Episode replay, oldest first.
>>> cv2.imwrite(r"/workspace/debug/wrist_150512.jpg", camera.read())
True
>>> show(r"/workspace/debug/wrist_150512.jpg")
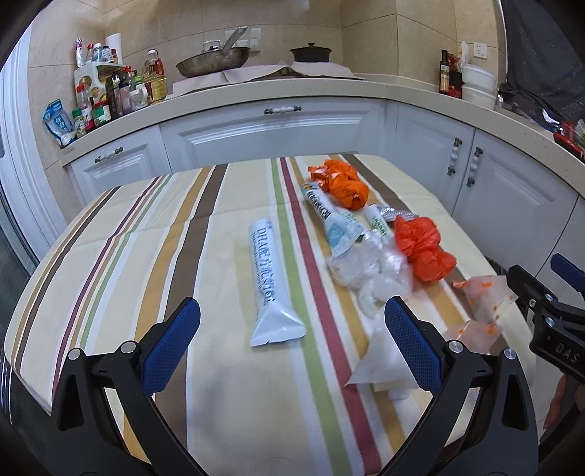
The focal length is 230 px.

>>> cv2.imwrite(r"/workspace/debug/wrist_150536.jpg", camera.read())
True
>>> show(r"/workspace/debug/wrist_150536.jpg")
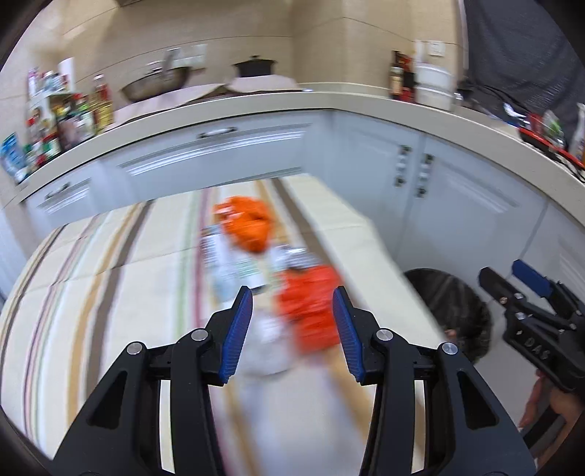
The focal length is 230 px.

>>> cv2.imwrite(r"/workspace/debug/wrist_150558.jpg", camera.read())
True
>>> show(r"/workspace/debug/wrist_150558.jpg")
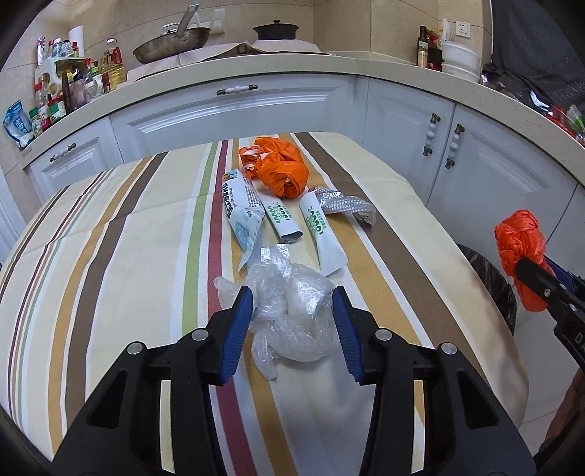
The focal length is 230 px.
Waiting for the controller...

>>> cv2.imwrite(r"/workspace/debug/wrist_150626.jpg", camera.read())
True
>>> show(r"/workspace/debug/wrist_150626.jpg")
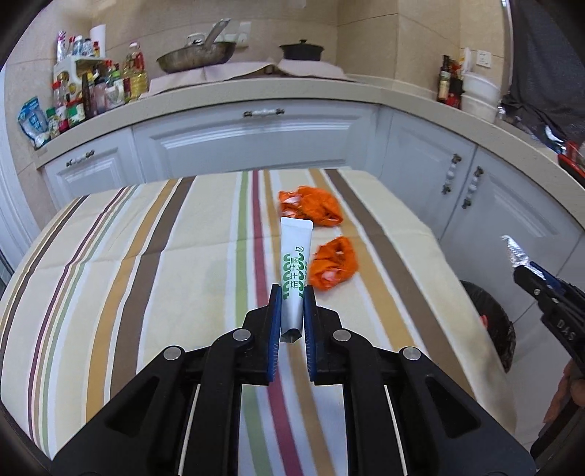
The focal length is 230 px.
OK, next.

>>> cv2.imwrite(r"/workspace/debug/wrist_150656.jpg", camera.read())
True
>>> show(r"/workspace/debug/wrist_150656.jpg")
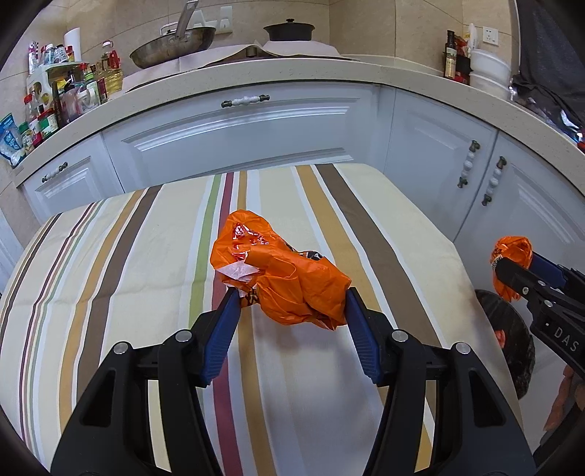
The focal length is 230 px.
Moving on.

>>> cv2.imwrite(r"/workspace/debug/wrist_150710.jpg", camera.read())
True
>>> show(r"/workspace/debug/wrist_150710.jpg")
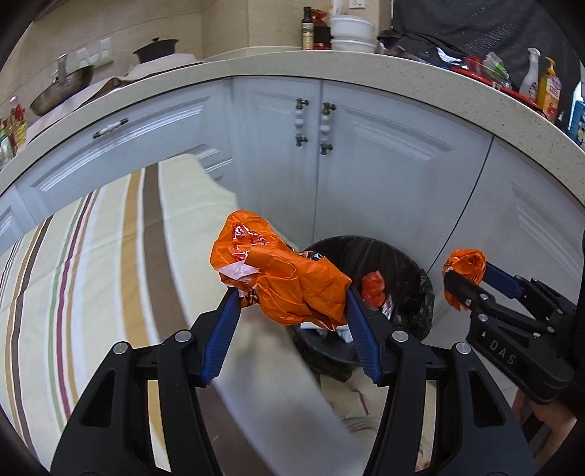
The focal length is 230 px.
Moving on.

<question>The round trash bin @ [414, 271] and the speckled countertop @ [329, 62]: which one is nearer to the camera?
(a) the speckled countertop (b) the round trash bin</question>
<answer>(a)</answer>
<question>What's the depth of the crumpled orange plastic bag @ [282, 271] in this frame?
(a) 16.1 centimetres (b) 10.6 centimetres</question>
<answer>(b)</answer>
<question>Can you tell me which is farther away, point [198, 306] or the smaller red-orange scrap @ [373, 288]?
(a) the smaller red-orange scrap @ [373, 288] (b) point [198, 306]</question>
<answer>(a)</answer>
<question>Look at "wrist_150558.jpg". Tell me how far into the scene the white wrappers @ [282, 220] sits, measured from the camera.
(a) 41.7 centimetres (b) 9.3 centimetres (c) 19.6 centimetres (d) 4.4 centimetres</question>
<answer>(c)</answer>
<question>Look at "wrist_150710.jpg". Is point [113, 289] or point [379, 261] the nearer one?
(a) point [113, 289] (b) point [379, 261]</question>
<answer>(a)</answer>
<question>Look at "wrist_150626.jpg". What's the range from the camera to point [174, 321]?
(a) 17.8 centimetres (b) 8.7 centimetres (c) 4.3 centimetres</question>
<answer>(a)</answer>
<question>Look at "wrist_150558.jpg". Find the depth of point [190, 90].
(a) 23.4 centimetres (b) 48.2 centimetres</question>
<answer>(b)</answer>
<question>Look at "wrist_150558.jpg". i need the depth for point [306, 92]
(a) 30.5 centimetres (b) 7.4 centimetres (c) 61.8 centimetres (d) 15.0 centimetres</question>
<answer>(c)</answer>
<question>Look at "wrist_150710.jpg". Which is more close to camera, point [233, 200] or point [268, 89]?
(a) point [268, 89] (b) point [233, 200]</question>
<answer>(b)</answer>
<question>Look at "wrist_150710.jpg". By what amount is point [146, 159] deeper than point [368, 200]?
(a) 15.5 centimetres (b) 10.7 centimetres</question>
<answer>(b)</answer>
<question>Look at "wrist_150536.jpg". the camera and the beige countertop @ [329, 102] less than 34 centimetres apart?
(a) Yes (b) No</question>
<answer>(b)</answer>
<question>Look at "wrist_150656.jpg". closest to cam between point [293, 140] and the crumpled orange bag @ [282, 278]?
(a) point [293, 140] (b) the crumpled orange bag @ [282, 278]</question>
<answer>(b)</answer>
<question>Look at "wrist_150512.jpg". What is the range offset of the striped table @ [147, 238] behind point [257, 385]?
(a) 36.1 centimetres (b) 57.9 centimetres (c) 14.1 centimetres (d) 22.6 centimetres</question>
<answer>(c)</answer>
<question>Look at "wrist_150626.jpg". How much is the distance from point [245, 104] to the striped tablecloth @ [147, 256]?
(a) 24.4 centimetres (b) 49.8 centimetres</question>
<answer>(b)</answer>
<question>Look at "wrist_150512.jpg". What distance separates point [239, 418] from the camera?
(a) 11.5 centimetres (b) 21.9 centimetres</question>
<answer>(a)</answer>
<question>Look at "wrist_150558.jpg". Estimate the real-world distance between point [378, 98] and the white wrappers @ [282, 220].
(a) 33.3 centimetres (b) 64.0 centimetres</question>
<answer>(b)</answer>
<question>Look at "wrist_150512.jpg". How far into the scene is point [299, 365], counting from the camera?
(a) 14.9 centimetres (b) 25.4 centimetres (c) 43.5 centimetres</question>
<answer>(a)</answer>
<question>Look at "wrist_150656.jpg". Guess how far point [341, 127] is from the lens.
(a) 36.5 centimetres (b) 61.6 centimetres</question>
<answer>(b)</answer>
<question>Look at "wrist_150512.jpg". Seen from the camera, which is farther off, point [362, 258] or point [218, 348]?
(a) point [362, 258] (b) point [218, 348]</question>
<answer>(a)</answer>
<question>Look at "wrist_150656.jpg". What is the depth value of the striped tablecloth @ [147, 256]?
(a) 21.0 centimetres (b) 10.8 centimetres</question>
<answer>(a)</answer>
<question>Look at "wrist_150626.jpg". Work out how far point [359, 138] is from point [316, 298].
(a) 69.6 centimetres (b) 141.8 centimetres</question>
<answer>(a)</answer>
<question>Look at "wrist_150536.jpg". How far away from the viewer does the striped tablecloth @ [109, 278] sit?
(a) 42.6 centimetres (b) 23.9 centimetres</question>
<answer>(b)</answer>
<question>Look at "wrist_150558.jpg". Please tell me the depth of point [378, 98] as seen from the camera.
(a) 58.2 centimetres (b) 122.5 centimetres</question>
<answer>(a)</answer>
